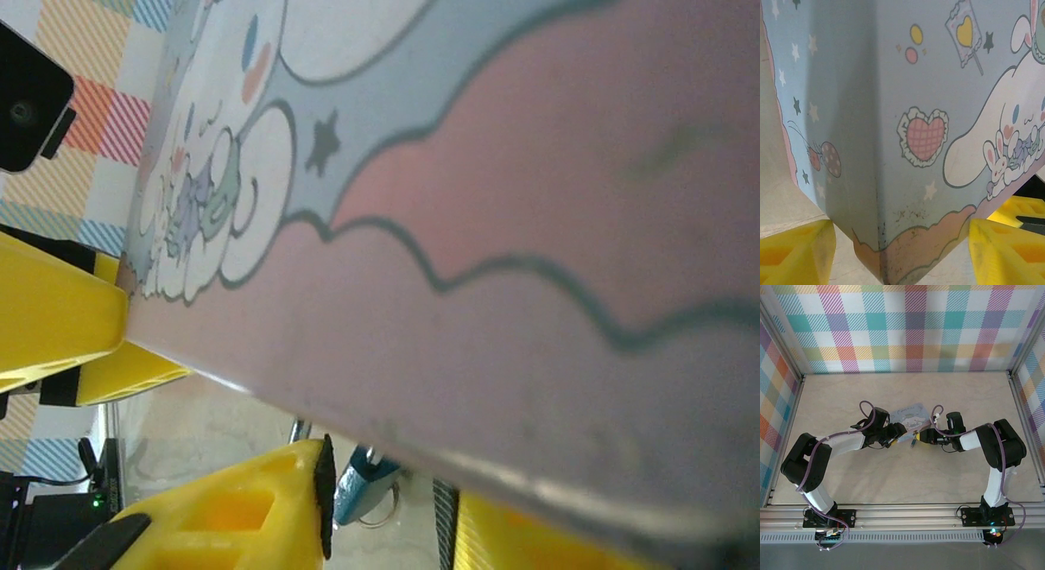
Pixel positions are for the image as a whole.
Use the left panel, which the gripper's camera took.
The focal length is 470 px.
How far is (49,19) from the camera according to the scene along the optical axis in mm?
544

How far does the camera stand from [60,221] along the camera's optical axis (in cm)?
61.7

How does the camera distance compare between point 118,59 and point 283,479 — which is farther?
point 118,59

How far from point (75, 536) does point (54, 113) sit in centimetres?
41.5

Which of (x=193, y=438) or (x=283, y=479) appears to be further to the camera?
(x=193, y=438)

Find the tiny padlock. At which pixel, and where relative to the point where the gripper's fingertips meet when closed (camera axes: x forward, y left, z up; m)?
(358, 486), offset (0.028, 0.005, -0.017)

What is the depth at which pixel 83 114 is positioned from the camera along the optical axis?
590 millimetres

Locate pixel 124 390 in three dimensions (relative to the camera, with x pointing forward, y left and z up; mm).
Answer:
(174, 94, -39)

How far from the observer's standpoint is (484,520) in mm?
61

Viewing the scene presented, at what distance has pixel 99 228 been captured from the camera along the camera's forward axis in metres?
0.642

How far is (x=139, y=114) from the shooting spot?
0.620 m

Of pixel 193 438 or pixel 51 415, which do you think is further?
pixel 51 415

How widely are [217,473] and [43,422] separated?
79.5cm

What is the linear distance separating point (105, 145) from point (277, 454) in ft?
2.186

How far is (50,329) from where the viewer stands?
101 mm

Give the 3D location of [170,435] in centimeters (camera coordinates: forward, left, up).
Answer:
(34.0, 15.0, -10.9)

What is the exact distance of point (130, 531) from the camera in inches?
2.37

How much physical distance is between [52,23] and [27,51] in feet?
1.731
